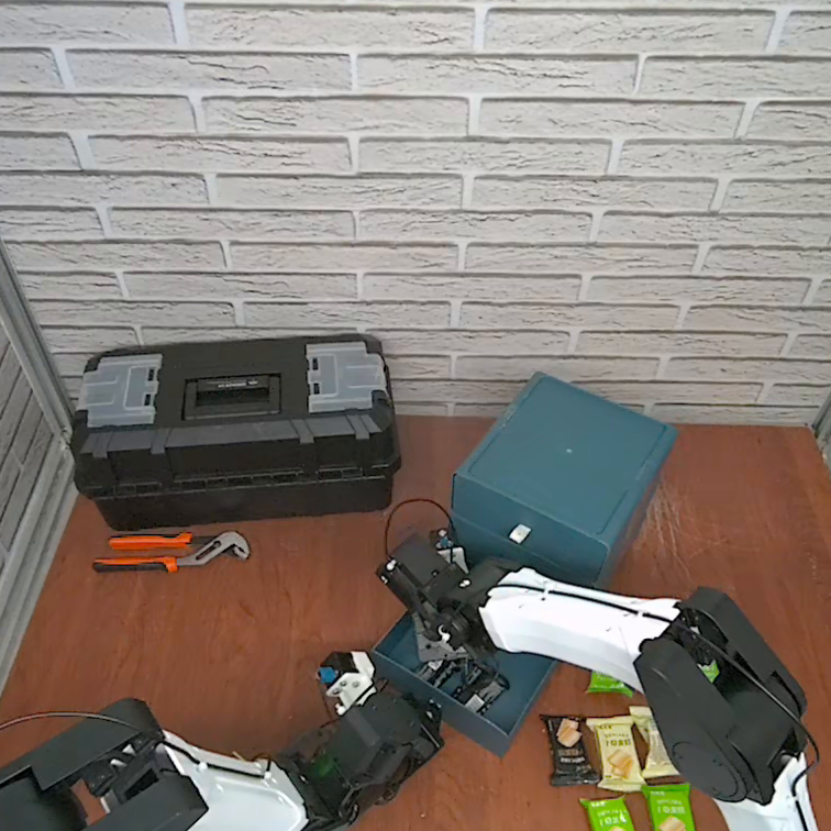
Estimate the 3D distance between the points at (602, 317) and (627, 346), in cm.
6.6
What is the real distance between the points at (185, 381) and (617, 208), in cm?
59.0
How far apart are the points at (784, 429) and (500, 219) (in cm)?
58.2
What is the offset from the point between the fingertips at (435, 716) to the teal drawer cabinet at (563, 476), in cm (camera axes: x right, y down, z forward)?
14.0, -27.1, -2.5
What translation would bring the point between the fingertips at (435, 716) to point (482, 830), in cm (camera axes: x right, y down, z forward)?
4.8, 11.1, -4.5
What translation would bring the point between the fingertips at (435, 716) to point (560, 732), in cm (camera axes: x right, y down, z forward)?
14.2, 2.0, 0.5
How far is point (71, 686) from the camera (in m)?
0.957
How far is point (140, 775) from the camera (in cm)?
51.3
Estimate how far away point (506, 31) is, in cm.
83.4
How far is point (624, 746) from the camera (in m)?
0.899
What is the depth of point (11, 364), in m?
1.119
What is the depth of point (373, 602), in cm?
103.6
